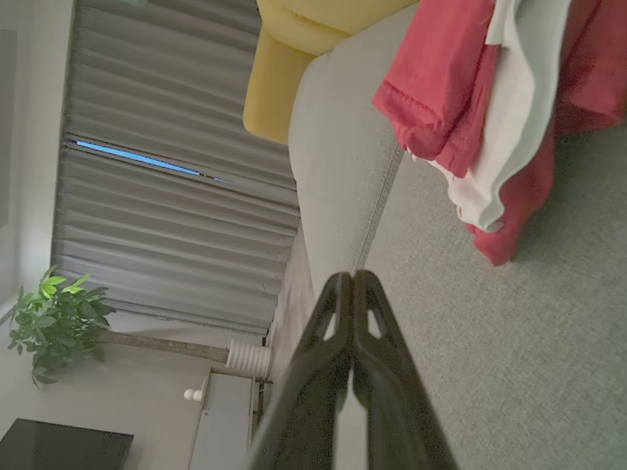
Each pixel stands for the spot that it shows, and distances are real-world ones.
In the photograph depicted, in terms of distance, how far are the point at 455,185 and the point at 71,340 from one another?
354.2cm

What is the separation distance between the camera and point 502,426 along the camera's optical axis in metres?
0.169

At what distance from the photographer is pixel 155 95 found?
3508 mm

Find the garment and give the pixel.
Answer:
(512,63)

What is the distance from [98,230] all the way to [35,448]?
1.866 metres

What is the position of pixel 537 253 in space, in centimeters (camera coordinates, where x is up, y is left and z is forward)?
(-0.8, -9.7, 17.5)

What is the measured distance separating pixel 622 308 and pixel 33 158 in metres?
4.173

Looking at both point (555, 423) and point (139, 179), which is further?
point (139, 179)

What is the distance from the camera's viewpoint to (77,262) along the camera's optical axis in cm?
391.9

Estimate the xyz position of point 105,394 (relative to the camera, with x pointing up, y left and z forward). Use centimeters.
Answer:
(-115.2, 149.2, 311.7)

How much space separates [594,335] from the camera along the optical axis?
0.139 m

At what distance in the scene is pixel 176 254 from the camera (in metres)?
3.963

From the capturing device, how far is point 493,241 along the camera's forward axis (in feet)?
0.542

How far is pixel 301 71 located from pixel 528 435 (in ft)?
8.935

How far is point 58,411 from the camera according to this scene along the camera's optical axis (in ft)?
9.429

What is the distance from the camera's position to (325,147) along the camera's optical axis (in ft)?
3.105

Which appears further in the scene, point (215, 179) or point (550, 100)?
point (215, 179)

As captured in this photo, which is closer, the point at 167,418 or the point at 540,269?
the point at 540,269
